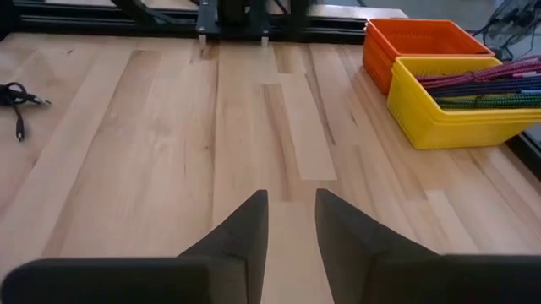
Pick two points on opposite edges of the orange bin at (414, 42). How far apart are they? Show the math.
True span ≈ 15.8 cm
Edge pixels: (362, 62), (460, 27)
Span in the image = √((460 − 362)² + (62 − 27)²) = 104 px
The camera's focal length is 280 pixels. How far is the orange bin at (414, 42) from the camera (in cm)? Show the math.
Distance from the camera = focal length × true span / span in the image = 280 × 15.8 / 104 = 42.5 cm
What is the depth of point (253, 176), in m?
0.30
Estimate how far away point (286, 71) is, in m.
0.43
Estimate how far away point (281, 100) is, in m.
0.39
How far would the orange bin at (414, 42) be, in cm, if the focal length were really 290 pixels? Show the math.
Distance from the camera = focal length × true span / span in the image = 290 × 15.8 / 104 = 44.1 cm
